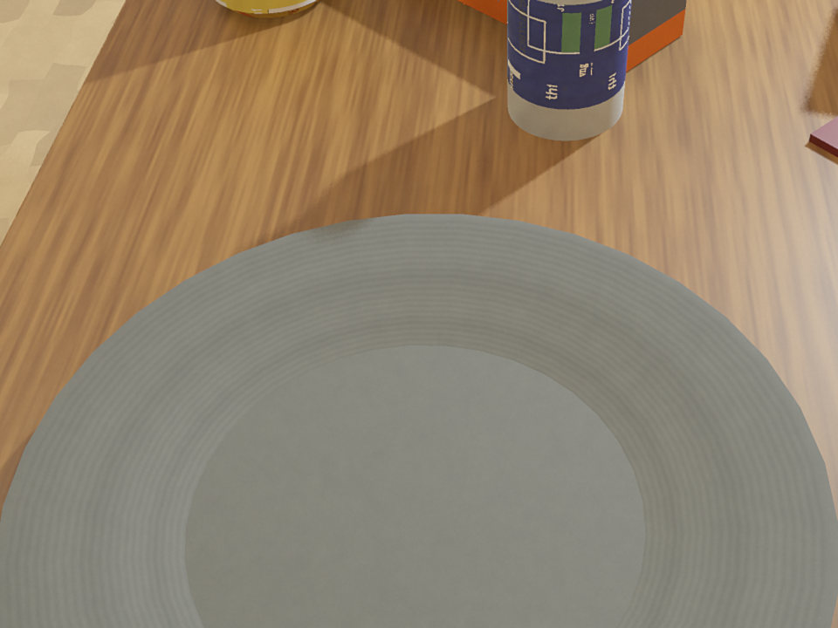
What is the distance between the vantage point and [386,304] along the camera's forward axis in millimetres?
382

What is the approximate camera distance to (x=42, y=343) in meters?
0.392

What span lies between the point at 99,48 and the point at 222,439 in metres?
1.496

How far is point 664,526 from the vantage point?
1.049 feet

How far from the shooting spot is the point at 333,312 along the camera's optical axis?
1.248ft

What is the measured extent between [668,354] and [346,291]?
0.351 ft

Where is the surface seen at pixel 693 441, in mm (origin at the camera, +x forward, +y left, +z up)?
(334, -80, -37)

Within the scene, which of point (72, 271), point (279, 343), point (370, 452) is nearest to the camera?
point (370, 452)

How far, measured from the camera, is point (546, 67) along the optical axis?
0.430 metres

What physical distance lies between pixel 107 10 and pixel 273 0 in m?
1.387

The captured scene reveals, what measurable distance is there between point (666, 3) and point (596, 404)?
20.4cm

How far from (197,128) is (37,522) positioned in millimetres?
203

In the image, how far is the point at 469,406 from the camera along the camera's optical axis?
0.356 metres

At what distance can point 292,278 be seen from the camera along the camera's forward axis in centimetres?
38.6

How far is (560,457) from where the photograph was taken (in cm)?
34.1

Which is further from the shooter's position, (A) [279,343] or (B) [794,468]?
(A) [279,343]

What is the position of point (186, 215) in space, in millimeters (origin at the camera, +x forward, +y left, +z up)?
(434, 88, 37)

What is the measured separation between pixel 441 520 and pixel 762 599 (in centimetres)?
8.9

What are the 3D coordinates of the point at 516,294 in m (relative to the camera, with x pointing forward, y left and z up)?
(0.379, -0.032, 0.006)

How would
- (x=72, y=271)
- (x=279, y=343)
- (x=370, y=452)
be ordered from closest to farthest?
(x=370, y=452)
(x=279, y=343)
(x=72, y=271)

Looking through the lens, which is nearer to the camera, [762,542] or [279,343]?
[762,542]

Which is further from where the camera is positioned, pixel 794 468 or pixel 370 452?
pixel 370 452

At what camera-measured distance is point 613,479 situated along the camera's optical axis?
13.15 inches
